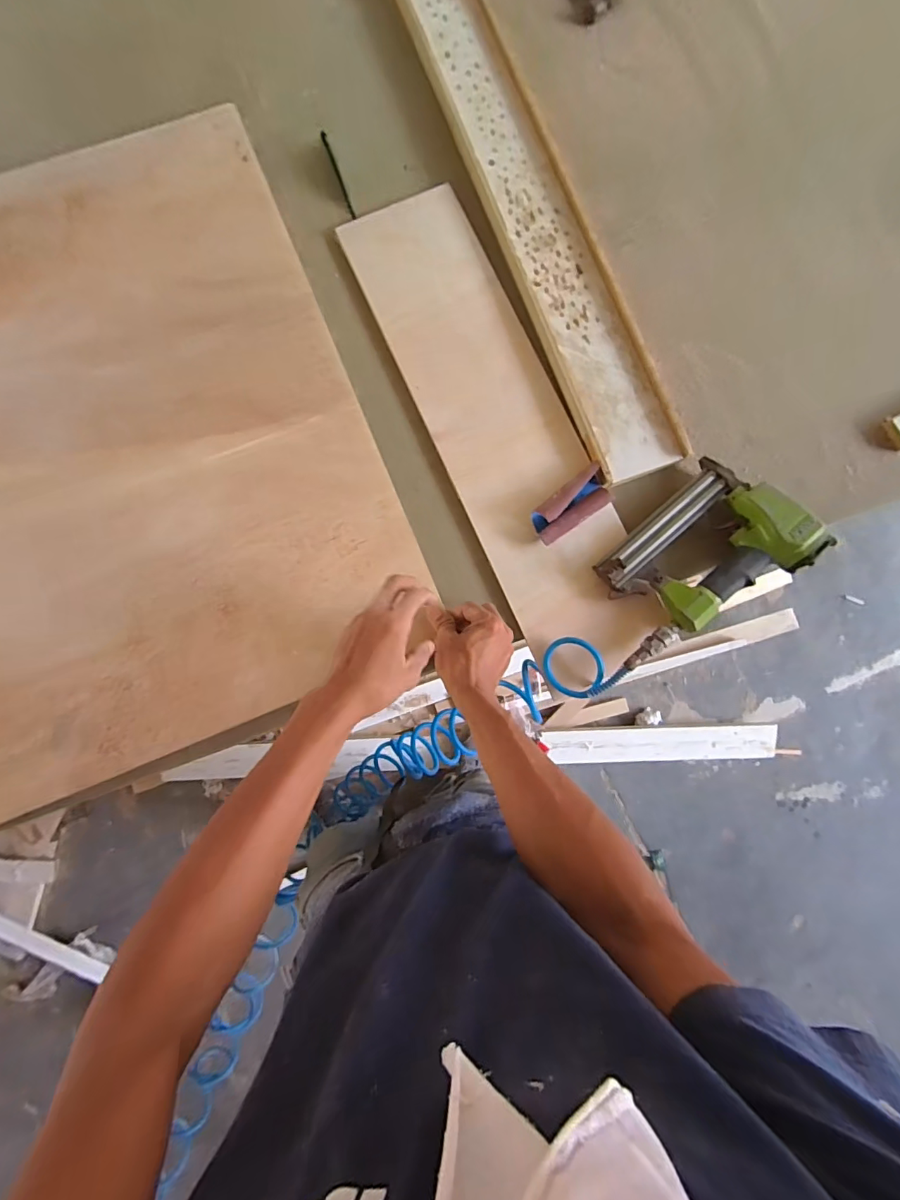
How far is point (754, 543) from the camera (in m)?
0.557
